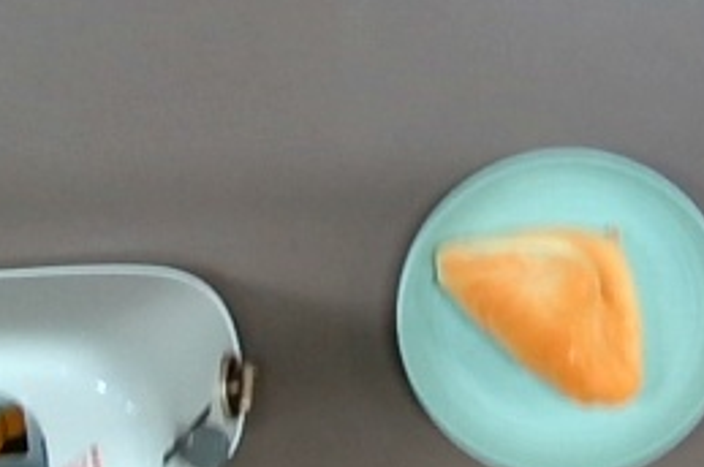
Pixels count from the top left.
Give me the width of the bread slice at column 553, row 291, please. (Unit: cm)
Roughly 10.1 centimeters
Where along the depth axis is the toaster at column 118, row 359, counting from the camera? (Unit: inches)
Roughly 19.8 inches
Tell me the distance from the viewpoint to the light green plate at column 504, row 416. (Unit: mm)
Roughly 657 millimeters
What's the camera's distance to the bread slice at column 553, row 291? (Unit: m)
Roughly 0.610 meters
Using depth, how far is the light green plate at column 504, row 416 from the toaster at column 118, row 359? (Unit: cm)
Roughly 24.8 centimeters
